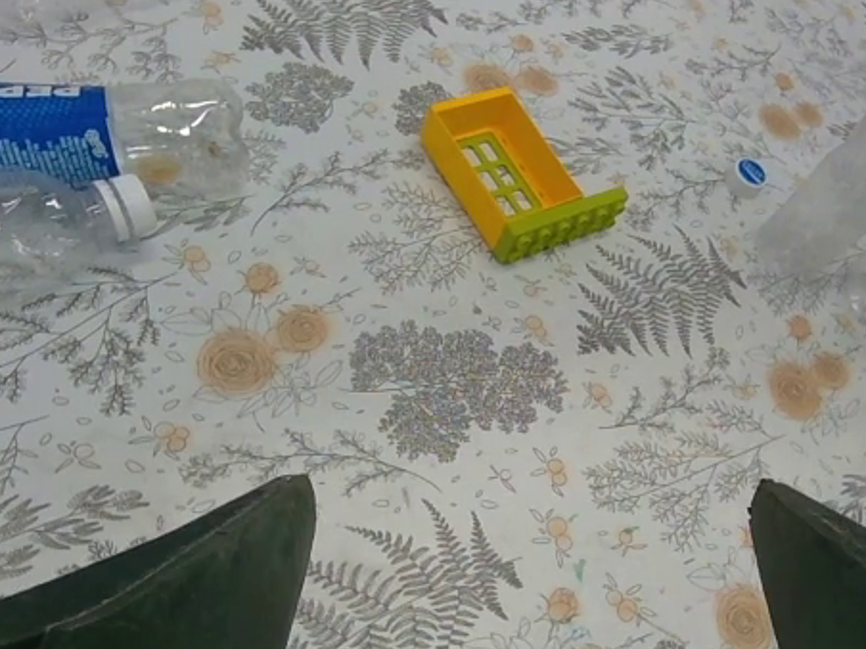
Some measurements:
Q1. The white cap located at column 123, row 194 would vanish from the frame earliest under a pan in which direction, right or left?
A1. right

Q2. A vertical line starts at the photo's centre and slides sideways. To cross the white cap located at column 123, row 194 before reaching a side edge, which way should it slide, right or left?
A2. left

